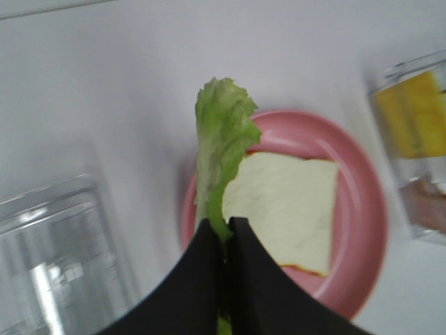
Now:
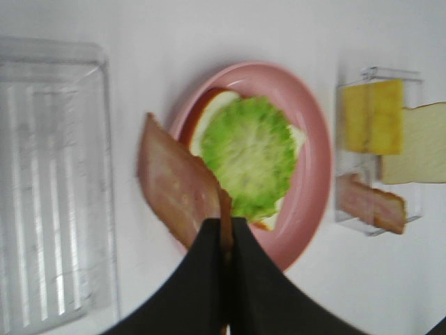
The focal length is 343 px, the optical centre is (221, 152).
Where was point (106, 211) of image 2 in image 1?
hidden
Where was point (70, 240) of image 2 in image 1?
out of view
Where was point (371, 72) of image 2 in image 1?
[398, 70]
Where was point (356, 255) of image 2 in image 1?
out of view
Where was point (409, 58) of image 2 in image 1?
out of view
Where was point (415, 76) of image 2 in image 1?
out of view
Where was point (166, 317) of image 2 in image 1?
on the gripper
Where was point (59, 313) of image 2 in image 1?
out of view
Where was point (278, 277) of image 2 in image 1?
on the gripper
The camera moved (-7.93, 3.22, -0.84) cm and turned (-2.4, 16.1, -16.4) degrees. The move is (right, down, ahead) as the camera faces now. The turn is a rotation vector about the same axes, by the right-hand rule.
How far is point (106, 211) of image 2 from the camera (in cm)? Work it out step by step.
In image 1: hidden, so can't triangulate
Depth ≈ 27.3 cm
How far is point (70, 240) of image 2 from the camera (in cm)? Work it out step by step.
In image 1: out of view, so can't triangulate
Depth ≈ 25.7 cm
